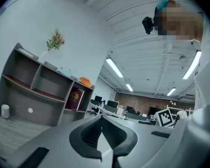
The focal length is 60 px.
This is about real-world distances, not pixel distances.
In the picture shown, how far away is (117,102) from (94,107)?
6.613 ft

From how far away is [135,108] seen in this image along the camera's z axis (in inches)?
171.85

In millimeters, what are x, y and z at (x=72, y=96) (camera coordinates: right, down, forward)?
(-336, 125, 507)

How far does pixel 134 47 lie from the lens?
150.5cm

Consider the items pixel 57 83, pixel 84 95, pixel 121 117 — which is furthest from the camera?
pixel 121 117

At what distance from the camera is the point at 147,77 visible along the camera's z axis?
2.615m

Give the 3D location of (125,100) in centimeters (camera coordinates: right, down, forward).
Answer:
(197.8, 157.7, 509.9)

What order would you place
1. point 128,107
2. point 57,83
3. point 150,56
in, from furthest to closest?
1. point 128,107
2. point 150,56
3. point 57,83

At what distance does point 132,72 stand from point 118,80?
4.619ft

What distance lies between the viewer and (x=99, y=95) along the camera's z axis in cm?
459.3

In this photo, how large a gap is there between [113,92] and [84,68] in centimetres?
522.5

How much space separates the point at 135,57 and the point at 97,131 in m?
2.378

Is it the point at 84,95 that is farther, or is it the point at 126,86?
the point at 126,86

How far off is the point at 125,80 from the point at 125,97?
7.377 ft

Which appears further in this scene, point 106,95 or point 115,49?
point 106,95

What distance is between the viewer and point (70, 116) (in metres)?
0.572

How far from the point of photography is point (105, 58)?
0.991 metres

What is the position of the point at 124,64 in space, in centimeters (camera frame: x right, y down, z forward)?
(87.6, -90.5, 242.1)

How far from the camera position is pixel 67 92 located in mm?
482

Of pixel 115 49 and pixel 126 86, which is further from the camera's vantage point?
pixel 126 86

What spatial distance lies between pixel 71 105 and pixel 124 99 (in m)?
5.384

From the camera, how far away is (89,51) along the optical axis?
732 mm

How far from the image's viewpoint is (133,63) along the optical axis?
215.2cm
